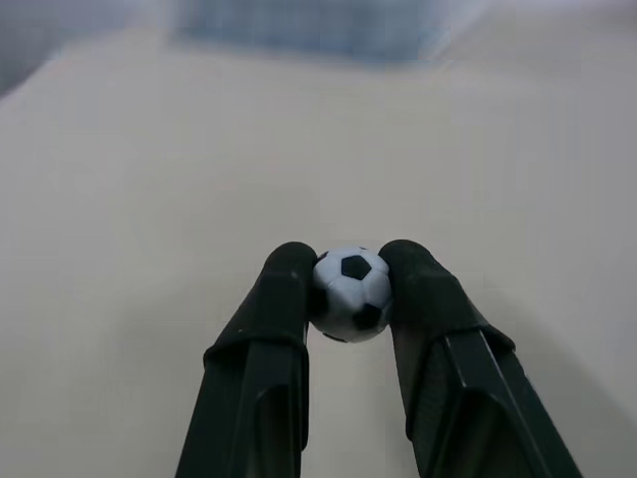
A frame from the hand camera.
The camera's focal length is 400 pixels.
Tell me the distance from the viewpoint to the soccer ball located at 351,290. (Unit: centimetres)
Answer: 8.2cm
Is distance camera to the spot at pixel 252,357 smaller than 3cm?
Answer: no
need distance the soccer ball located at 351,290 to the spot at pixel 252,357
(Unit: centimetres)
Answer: 2.8cm
